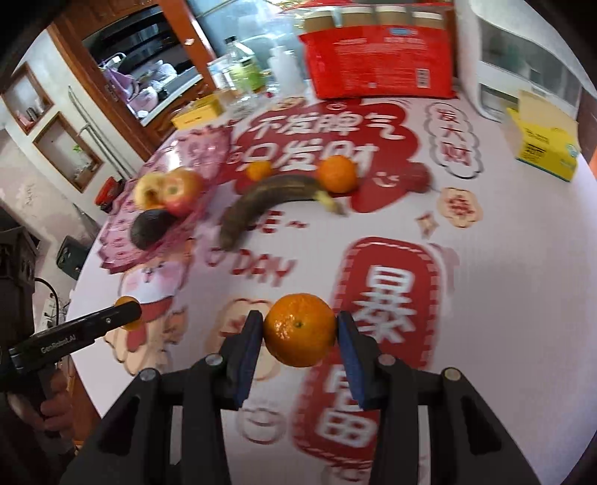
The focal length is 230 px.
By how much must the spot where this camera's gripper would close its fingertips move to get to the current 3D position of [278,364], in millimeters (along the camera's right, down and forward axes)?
(-19, 59, 57)

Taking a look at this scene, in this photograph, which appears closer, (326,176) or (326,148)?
(326,176)

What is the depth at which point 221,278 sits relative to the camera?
9.70 inches

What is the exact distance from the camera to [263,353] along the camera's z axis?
19.4cm

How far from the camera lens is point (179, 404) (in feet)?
0.198

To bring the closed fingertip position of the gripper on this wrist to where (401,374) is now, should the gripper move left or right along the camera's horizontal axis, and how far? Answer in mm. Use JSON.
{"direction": "right", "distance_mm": 33}

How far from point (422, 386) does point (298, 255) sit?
0.182 m

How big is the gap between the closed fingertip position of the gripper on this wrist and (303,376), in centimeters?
8.0

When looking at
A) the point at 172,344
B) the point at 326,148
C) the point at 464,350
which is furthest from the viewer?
the point at 326,148

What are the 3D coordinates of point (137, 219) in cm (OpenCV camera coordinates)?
(-22.3, -5.1, 25.4)

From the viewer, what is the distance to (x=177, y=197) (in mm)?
248

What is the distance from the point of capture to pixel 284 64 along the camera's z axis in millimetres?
380

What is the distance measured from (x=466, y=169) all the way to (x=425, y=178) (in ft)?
0.286

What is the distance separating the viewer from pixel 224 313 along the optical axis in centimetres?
22.5

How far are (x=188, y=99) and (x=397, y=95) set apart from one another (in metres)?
1.552

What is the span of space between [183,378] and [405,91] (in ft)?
1.632

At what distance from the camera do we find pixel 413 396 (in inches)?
2.10

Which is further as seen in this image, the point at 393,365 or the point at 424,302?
the point at 424,302

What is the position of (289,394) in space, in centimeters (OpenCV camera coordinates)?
(-0.9, 11.8, 17.0)

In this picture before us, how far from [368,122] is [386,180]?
14.2 cm

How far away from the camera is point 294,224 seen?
25.2 cm

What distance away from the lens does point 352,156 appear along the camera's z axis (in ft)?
0.917

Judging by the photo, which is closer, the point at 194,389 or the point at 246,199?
the point at 194,389

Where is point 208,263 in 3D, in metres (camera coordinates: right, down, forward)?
(-0.111, 0.008, 0.263)

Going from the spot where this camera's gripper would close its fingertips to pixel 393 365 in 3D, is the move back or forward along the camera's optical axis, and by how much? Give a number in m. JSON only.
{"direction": "back", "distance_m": 0.060}

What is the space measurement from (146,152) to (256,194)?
4.217 ft

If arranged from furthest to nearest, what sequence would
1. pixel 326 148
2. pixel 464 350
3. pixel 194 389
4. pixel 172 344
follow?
pixel 326 148
pixel 172 344
pixel 464 350
pixel 194 389
